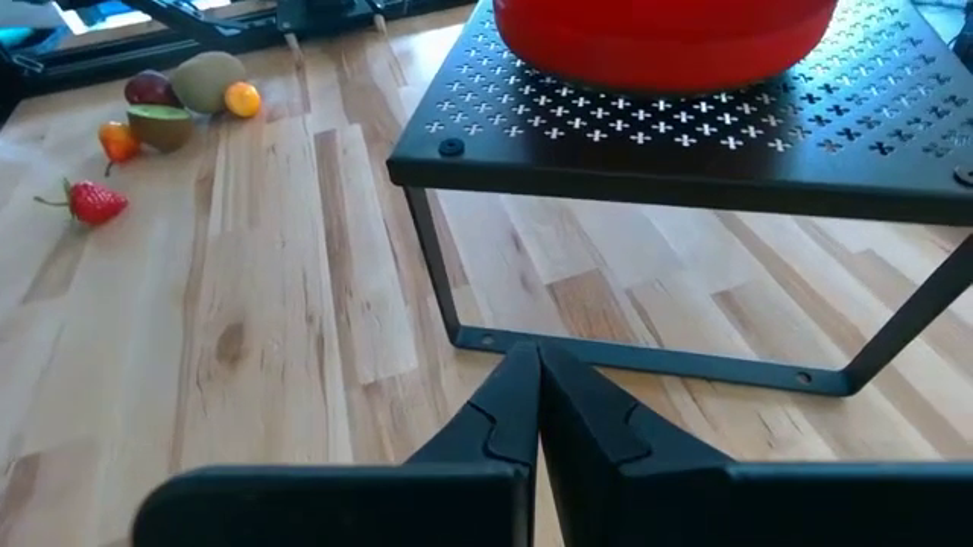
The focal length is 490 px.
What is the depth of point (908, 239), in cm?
31.4
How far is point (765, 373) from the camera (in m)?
0.258
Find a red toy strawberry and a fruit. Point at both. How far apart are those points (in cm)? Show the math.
Red toy strawberry: pixel (96, 204), depth ≈ 38.4 cm
Fruit: pixel (210, 70), depth ≈ 47.1 cm
Offset across the image ≈ 14.7 cm
Depth offset = 47.1 - 38.4 = 8.7 cm
Straight-line distance = sqrt(offset across the image^2 + depth offset^2) = sqrt(14.7^2 + 8.7^2) = 17.1 cm
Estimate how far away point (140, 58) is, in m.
0.570
